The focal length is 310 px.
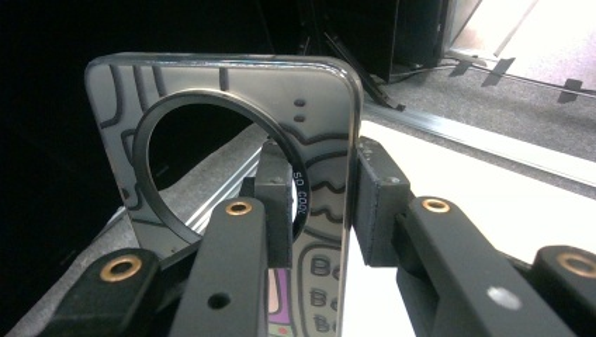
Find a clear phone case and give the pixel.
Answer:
(232, 141)

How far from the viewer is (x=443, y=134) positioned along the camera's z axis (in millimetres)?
1162

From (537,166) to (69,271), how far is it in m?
1.618

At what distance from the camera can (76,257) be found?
1002 mm

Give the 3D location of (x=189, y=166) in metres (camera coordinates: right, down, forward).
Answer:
(-0.399, -0.007, 1.125)

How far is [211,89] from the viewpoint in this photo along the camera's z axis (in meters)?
0.089

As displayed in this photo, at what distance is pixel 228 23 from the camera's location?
1.002 metres

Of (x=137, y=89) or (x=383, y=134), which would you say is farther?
(x=383, y=134)

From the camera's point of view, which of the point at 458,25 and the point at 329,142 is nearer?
the point at 329,142

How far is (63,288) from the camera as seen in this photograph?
101.2 centimetres

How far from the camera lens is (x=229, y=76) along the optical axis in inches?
3.43

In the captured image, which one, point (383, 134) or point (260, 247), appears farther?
point (383, 134)

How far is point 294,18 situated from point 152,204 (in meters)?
1.259

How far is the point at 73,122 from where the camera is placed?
813 mm

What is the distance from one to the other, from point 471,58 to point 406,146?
1.350 meters

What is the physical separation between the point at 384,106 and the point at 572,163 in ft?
2.178

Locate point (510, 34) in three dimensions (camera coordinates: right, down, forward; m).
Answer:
(1.018, -0.640, 1.445)

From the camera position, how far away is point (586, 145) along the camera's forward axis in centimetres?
101.5
